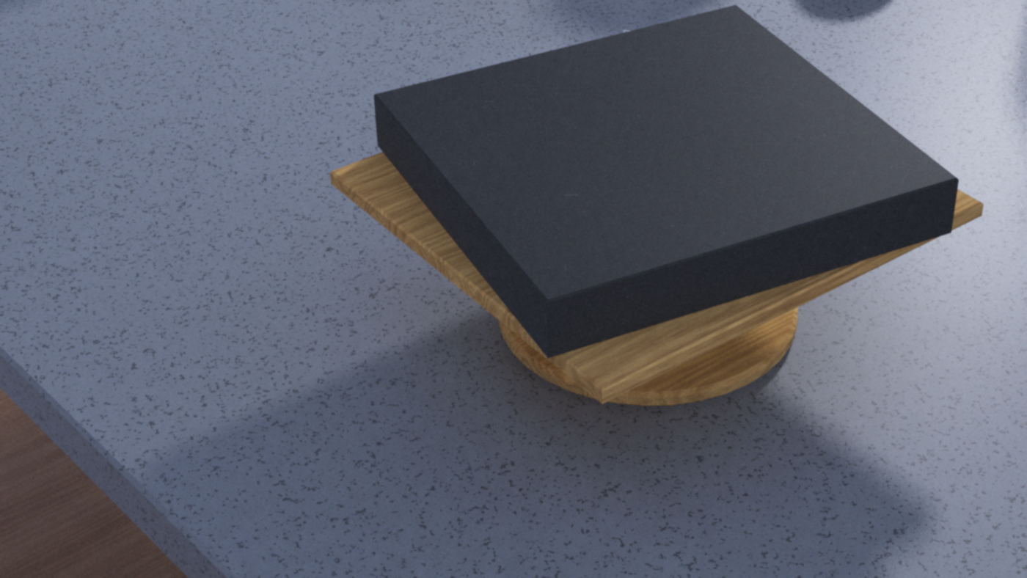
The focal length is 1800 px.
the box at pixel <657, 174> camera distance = 0.745 m
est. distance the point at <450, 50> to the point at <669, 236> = 0.366 m
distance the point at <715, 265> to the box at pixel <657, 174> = 0.059 m
